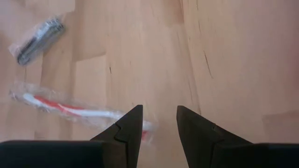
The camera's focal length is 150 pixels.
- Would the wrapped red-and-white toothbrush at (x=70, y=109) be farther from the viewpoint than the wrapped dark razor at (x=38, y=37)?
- no
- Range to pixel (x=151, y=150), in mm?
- 136 mm
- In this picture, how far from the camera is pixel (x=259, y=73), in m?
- 0.130 m
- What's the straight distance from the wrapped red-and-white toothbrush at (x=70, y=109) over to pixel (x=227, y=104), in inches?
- 6.1 in
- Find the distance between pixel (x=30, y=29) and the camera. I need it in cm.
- 21.9 cm
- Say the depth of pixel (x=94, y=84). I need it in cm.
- 16.8 cm
